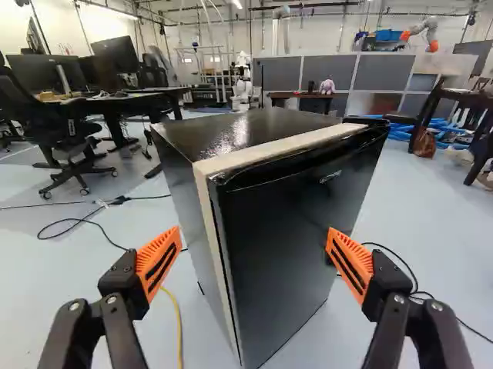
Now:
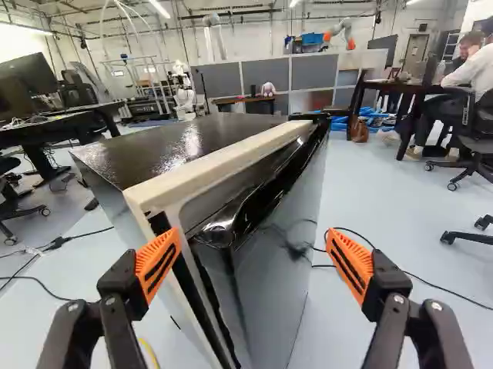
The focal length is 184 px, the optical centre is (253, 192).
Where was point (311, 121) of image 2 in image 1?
[366, 126]
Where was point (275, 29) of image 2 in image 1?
[347, 23]
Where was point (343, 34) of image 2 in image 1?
[425, 34]
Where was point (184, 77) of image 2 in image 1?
[245, 68]
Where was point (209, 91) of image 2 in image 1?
[266, 84]
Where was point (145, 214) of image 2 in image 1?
[206, 183]
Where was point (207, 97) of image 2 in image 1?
[263, 89]
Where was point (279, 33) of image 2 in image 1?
[350, 28]
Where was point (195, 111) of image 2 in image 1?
[249, 103]
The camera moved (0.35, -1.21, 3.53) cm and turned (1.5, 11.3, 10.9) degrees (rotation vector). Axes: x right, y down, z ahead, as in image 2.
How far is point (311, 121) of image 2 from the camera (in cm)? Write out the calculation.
In image 1: (366, 126)
Lens distortion: small
Corrected for the turn = (366, 126) rotated by (-1.5, -11.3, -10.9) degrees = (308, 122)
Shift in x = 308 - 311 = -3 px, too small to triangulate
Estimated depth ~ 45.4 cm
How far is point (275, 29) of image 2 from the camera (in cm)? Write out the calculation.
In image 1: (347, 23)
Lens distortion: small
Corrected for the turn = (347, 23) rotated by (-1.5, -11.3, -10.9) degrees = (274, 31)
Shift in y = 31 - 29 = 2 px, too small to triangulate
Estimated depth ~ 635.0 cm
